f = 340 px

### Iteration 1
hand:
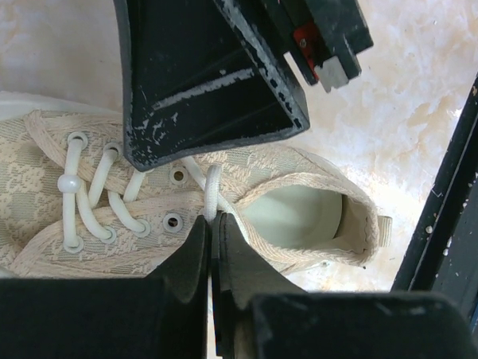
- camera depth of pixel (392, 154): 288 mm
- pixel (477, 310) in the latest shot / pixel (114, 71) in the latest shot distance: 376 mm

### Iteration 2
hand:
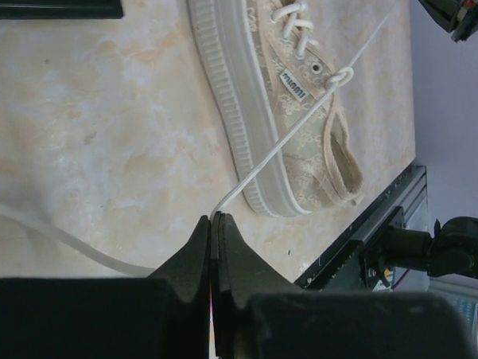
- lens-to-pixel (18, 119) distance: 161 mm
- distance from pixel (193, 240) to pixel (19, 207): 108 mm

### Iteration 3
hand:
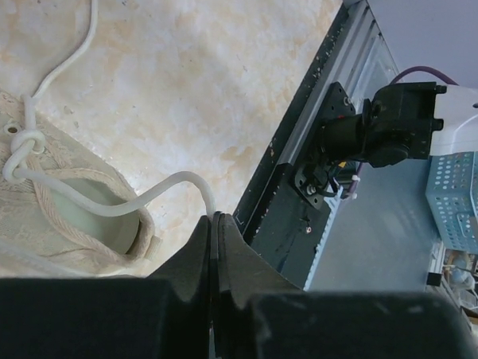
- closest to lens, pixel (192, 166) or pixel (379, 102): Pixel (192, 166)

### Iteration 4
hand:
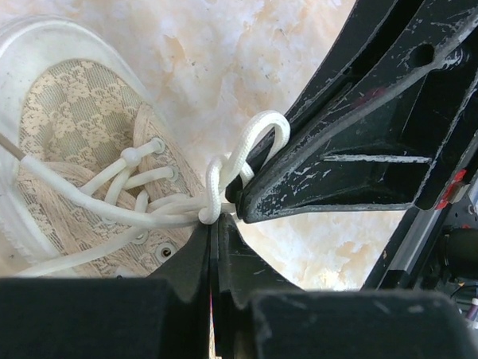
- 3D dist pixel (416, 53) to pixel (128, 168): 126 mm
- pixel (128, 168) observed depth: 162 mm
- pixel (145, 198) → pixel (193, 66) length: 133 mm
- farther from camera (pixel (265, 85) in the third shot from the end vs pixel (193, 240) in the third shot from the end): Pixel (265, 85) in the third shot from the end
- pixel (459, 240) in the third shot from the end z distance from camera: 486 mm
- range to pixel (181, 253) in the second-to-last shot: 98 mm
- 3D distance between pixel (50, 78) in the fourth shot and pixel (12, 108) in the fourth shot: 22 mm
